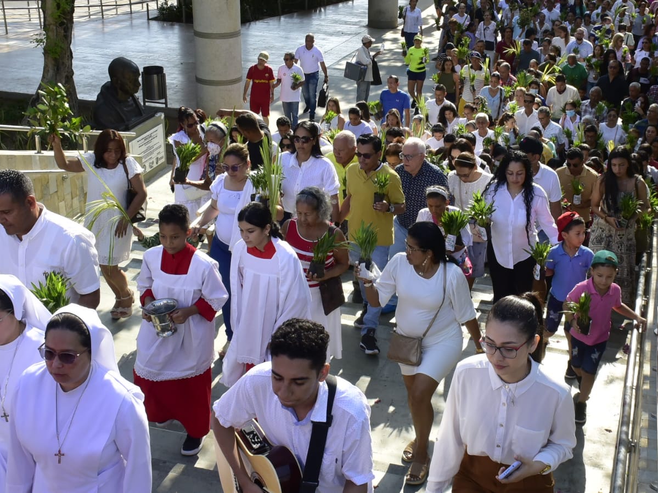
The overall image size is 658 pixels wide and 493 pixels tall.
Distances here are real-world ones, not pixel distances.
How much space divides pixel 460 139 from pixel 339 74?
14620 millimetres

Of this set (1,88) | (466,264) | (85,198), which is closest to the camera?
(466,264)

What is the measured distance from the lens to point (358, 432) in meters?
3.81

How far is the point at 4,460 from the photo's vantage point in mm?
4513

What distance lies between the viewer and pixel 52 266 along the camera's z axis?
5842 millimetres

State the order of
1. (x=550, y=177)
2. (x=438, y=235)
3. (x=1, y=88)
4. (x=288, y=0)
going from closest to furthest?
(x=438, y=235) < (x=550, y=177) < (x=1, y=88) < (x=288, y=0)

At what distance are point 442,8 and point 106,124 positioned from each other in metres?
21.0

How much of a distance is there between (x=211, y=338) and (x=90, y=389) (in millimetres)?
2199

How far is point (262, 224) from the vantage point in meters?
5.83

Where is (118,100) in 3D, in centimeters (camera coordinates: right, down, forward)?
(-355, -247, 1419)

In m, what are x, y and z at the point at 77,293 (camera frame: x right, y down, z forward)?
(-1.82, 0.34, 6.06)

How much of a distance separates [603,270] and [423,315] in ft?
6.07

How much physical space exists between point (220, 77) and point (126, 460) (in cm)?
1452

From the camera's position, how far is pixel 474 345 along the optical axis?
8.04m

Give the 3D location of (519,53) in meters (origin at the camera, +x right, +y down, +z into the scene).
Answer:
(4.60, -4.65, 20.16)

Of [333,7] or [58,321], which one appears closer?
[58,321]

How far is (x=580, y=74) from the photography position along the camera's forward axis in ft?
58.2

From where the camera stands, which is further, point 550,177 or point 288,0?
point 288,0

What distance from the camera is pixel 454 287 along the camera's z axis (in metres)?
5.80

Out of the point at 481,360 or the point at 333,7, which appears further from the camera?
the point at 333,7

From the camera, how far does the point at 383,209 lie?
8083mm

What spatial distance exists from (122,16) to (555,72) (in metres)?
18.9

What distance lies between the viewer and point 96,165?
26.1 ft
